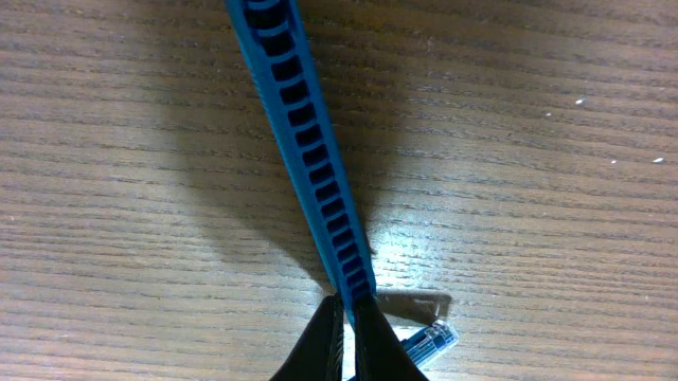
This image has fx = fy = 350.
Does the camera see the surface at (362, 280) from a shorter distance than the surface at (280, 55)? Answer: no
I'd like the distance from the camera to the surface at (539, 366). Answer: 12.3 centimetres
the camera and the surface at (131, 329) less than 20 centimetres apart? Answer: yes
